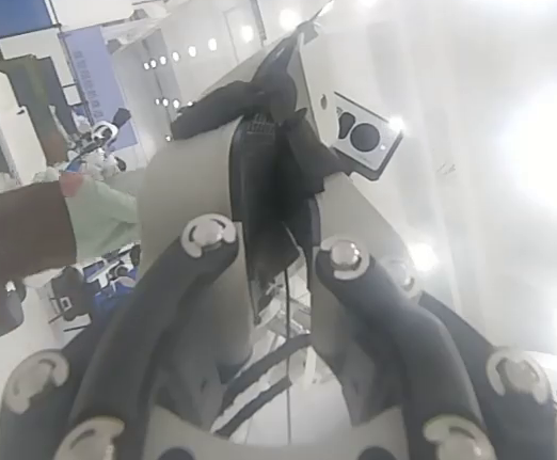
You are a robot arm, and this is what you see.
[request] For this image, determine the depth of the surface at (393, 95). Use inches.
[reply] I'd estimate 202.9 in.
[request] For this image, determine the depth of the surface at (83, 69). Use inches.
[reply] I'd estimate 236.7 in.
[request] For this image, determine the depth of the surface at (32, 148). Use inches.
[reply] I'd estimate 91.5 in.
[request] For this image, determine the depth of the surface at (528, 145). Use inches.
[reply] I'd estimate 160.0 in.
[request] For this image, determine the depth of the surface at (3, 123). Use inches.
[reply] I'd estimate 82.2 in.
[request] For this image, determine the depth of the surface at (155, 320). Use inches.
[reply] I'd estimate 3.4 in.
